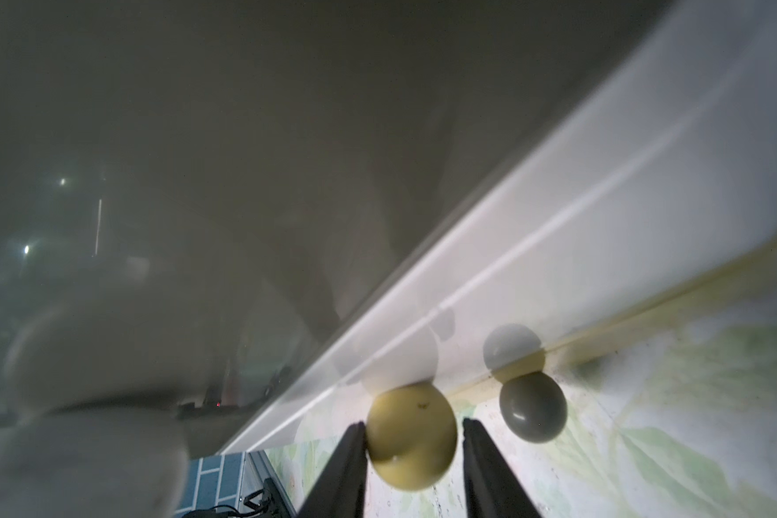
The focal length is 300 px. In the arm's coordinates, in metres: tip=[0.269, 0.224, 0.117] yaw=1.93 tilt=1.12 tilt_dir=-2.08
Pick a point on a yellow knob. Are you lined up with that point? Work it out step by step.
Yellow knob: at (412, 436)
Spot straight below the gripper: (516, 414)
Gap right in the picture ≈ 0.011 m, ignoring height (the point only appears left of the landing spot because of the viewpoint)
Gap up in the picture ≈ 0.002 m
Picture right, in the arm's axes = (cos(yaw), sin(yaw)) = (cos(1.93), sin(1.93)) = (-0.352, 0.936)
Picture up, in the arm's axes = (-sin(yaw), cos(yaw)) = (-0.936, -0.352)
Move = gap right × picture right + gap up × picture up = 0.011 × (-0.352, 0.936) + 0.002 × (-0.936, -0.352) = (-0.006, 0.010) m
Target = tip + move = (0.269, 0.224) + (-0.006, 0.010) = (0.263, 0.234) m
Length of the move = √((-0.006)² + 0.010²) = 0.012 m
Lined up (within 0.02 m)? 0.012 < 0.02, so yes
